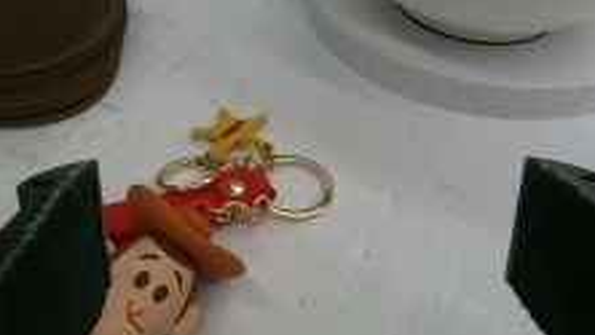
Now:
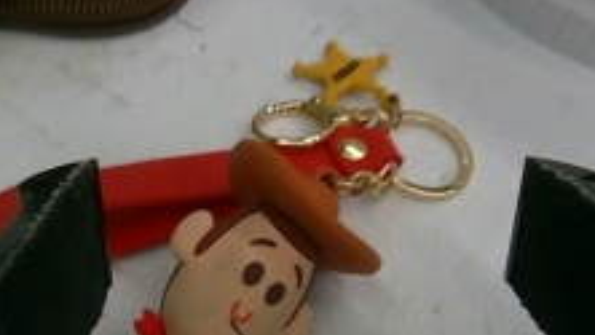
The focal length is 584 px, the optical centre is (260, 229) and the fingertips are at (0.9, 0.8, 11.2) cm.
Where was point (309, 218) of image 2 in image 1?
[181, 237]
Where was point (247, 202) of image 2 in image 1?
[140, 230]
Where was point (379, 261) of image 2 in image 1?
[244, 266]
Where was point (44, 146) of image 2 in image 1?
out of view
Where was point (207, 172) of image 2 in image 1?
[116, 215]
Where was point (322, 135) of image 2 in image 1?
[211, 179]
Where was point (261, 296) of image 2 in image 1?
[149, 295]
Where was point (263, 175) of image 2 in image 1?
[146, 209]
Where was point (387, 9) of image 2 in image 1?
[270, 79]
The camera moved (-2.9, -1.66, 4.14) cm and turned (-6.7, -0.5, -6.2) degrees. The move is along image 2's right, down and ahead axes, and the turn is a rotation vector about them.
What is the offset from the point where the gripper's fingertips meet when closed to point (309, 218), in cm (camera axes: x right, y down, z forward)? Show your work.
Same point in image 1: (181, 237)
Lens distortion: small
Corrected for the turn = (181, 237) rotated by (6.7, 0.5, 6.2) degrees = (189, 160)
Disparity in x = 189 - 309 = -120 px
Pixels from centre = 189 - 260 = -71 px
Depth = (focal length * move right - pixels from centre * move ahead) / disparity = (584 * (-2.9) - (-71) * 4.14) / (-120) = (-1693.6 - (-293.94)) / (-120) = -1399.66 / (-120) = 11.7 cm
Right of the camera = (x - centre x) * depth / focal length = (309 - 260) * 11.7 / 584 = 1.0 cm
Down from the camera = (y - centre y) * depth / focal length = (218 - 229) * 11.7 / 584 = -0.2 cm
From the fingertips = (right, down, depth) - fingertips = (1.0, -0.2, 11.7) - (0.9, 0.8, 11.2) = (0.1, -1.0, 0.5) cm
If I closed now, would that point be between the fingertips? maybe
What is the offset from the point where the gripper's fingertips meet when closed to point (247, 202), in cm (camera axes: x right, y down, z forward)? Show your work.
Same point in image 1: (140, 230)
Lens distortion: small
Corrected for the turn = (140, 230) rotated by (6.7, 0.5, 6.2) degrees = (149, 149)
Disparity in x = 149 - 247 = -98 px
Pixels from centre = 149 - 260 = -111 px
Depth = (focal length * move right - pixels from centre * move ahead) / disparity = (584 * (-2.9) - (-111) * 4.14) / (-98) = (-1693.6 - (-459.54)) / (-98) = -1234.06 / (-98) = 12.6 cm
Right of the camera = (x - centre x) * depth / focal length = (247 - 260) * 12.6 / 584 = -0.3 cm
Down from the camera = (y - centre y) * depth / focal length = (202 - 229) * 12.6 / 584 = -0.6 cm
From the fingertips = (right, down, depth) - fingertips = (-0.3, -0.6, 12.6) - (0.9, 0.8, 11.2) = (-1.2, -1.4, 1.4) cm
If I closed now, would that point be between the fingertips? no
